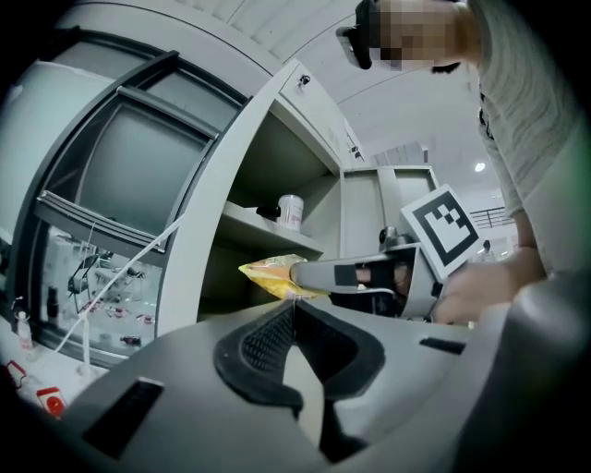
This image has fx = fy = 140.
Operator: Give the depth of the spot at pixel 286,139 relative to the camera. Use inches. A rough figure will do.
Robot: It's 12 in away.
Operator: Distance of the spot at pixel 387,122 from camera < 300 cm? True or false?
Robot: True
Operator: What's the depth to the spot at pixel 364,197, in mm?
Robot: 320 mm, roughly.
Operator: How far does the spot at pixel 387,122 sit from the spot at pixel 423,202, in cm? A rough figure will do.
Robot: Straight line: 214 cm.
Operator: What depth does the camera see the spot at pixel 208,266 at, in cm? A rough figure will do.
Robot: 44 cm, roughly.
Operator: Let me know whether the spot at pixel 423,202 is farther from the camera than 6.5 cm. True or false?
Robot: True
